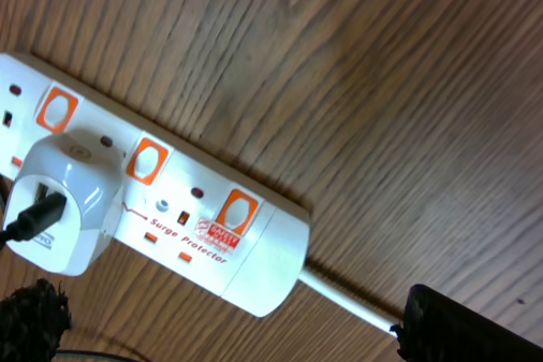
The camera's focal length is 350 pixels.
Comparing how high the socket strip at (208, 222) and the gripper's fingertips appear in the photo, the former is higher.
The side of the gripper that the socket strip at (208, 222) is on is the left.
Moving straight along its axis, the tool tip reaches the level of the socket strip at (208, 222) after 8.6 cm.
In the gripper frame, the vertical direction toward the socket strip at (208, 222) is down.
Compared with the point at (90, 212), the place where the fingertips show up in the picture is lower.
